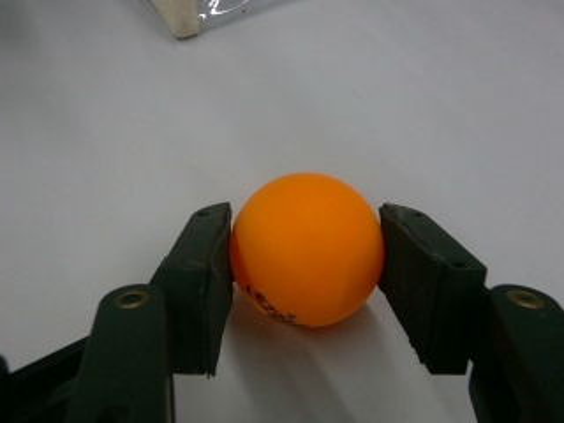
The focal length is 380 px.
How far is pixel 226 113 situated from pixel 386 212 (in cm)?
8.4

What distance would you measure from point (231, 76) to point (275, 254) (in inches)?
4.28

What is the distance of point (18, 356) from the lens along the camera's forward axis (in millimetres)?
103

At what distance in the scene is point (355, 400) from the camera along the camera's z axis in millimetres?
105

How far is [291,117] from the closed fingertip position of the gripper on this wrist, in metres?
0.057

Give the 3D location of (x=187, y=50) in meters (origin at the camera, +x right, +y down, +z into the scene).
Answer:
(-0.041, -0.070, 0.164)

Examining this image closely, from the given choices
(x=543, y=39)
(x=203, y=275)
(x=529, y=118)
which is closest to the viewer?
(x=203, y=275)

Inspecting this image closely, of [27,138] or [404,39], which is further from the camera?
[404,39]

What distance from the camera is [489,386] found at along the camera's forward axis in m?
0.064

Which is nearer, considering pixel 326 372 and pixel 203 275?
pixel 203 275

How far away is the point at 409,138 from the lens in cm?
15.0

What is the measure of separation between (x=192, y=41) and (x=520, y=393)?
167 mm

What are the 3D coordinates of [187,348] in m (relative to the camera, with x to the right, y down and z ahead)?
(-0.017, 0.024, 0.068)

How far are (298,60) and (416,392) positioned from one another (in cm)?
13.3

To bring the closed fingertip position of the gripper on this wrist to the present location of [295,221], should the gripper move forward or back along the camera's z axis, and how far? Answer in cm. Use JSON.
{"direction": "back", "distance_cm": 3.8}

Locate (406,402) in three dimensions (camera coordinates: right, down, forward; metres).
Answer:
(0.034, 0.053, 0.106)

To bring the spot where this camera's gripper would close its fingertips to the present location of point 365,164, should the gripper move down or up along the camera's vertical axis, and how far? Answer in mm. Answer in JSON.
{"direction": "up", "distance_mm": 24}

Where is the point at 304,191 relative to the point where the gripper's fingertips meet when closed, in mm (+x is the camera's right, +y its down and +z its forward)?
(-2, -11, -34)

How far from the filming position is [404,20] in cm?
18.4

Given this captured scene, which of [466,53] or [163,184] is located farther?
[466,53]

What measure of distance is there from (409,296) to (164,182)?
0.090m

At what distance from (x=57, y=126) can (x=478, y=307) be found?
0.147 metres

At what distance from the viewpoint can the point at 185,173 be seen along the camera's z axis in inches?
5.30

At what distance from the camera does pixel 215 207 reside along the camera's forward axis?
9.5 centimetres

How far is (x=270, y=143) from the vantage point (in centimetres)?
14.4

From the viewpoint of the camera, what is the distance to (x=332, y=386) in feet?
0.348

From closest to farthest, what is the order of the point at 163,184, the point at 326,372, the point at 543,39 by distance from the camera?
1. the point at 326,372
2. the point at 163,184
3. the point at 543,39
